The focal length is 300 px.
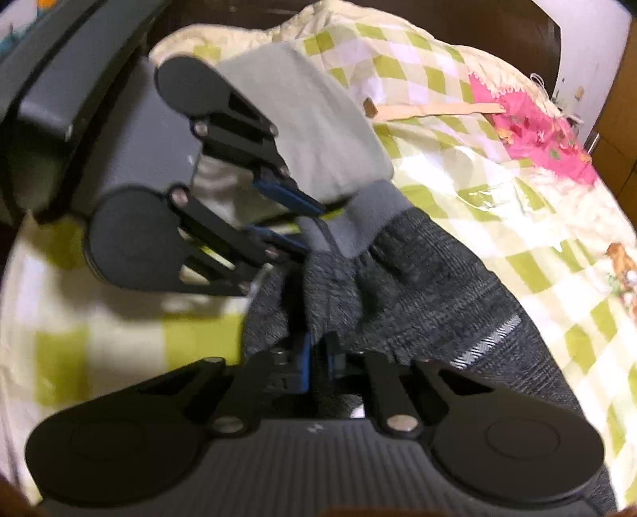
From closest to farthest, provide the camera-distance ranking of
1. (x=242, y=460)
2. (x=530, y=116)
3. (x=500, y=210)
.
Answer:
1. (x=242, y=460)
2. (x=500, y=210)
3. (x=530, y=116)

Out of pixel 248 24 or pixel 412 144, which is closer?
pixel 412 144

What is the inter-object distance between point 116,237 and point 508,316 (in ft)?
0.690

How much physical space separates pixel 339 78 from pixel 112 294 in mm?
473

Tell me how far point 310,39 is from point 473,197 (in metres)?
0.438

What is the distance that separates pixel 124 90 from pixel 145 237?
6.8 cm

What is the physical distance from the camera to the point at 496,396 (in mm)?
60

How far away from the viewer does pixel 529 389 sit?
138mm

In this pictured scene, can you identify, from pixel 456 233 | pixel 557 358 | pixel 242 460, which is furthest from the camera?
pixel 456 233

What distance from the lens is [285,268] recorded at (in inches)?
7.61

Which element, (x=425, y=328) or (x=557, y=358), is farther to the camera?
(x=557, y=358)

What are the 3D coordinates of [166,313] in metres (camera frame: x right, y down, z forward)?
(-0.097, 0.028, 0.178)

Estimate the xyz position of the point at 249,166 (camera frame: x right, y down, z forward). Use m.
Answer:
(-0.036, -0.059, 0.158)

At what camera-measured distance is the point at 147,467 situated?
3.9 cm

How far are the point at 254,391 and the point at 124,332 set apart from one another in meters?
0.144

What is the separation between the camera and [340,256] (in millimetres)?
195

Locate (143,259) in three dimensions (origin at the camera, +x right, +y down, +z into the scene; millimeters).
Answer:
(-66, -4, 101)

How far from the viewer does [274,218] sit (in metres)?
0.234

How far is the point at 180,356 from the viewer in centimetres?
16.2

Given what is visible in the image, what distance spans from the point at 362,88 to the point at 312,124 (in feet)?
0.831

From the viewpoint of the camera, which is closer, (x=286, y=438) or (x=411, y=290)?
(x=286, y=438)

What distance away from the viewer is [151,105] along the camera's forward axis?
0.339 feet

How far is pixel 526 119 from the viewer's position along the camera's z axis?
1.817 ft
